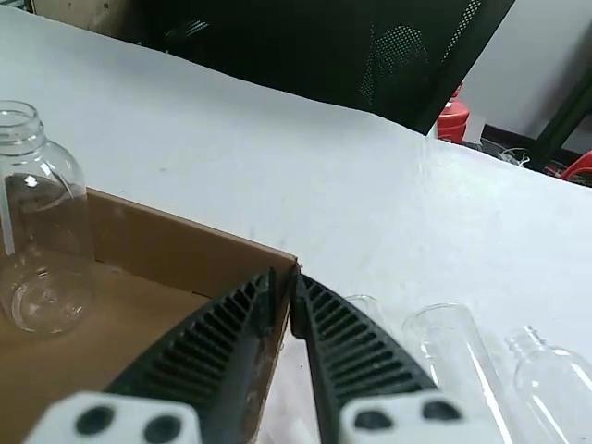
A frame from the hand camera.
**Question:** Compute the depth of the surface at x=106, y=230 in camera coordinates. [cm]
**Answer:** 21.6

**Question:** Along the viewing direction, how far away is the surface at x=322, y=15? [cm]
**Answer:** 46.2

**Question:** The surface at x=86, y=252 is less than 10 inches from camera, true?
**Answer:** Yes.

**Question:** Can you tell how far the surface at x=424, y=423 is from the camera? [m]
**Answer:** 0.070

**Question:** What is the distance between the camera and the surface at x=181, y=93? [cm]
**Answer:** 39.8

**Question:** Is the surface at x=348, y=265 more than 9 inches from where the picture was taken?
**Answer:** Yes.

